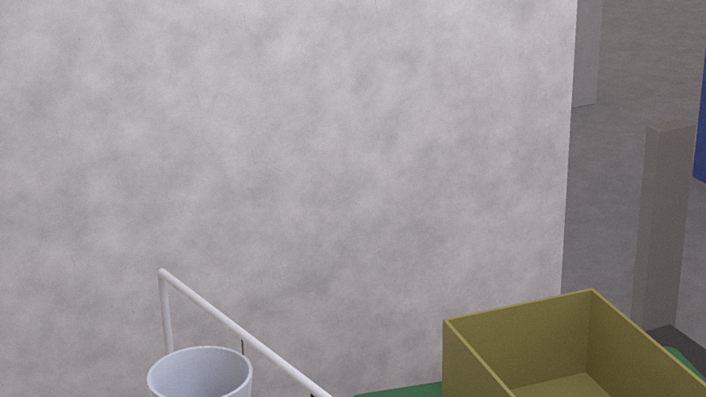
Operator: Pixel 543,362 — depth?
Robot: 1.41 meters.
Operator: Between pixel 535,296 and pixel 491,390, which is further from where the shot was taken?
Robot: Pixel 535,296.
Operator: depth from camera for pixel 101,124
Robot: 1.41 meters.
Operator: Guess how far pixel 599,295 is from the lens.
Robot: 1.38 meters.
Operator: From where this photo was taken, how far away is pixel 561,313?
Robot: 1.39 meters.
